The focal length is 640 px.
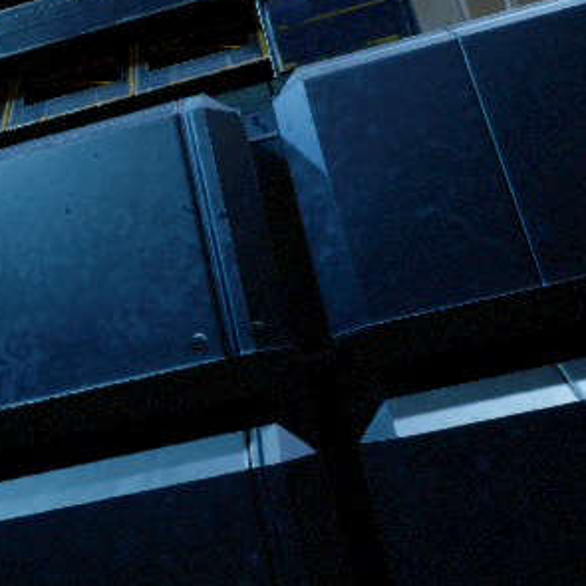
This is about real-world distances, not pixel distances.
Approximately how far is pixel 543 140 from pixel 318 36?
919 mm

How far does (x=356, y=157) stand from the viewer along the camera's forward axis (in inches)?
64.7

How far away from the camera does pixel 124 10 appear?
226 cm

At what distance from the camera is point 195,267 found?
1616 millimetres

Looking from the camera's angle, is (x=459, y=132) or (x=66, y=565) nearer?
(x=66, y=565)

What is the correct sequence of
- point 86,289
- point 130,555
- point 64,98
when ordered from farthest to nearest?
point 64,98 > point 86,289 > point 130,555

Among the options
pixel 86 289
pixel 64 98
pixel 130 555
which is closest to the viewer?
pixel 130 555

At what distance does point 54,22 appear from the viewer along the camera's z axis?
227 cm

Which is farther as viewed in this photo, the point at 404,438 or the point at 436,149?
the point at 436,149

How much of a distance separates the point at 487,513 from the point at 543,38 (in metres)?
1.17

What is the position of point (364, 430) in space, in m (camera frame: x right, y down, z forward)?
(0.18, 0.35, 1.71)

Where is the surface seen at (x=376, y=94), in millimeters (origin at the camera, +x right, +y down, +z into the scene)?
(212, -523, 1669)

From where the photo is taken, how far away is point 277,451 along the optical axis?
5.09ft

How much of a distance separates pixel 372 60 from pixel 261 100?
0.56 meters

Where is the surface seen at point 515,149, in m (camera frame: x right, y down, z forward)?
(0.54, -0.36, 1.62)

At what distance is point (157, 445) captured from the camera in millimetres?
1756

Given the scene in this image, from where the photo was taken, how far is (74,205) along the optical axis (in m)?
1.66

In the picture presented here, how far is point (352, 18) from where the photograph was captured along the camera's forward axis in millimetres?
2182

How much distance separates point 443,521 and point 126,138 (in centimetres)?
124

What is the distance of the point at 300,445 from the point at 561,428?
1.93 feet

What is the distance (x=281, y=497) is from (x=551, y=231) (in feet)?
2.94
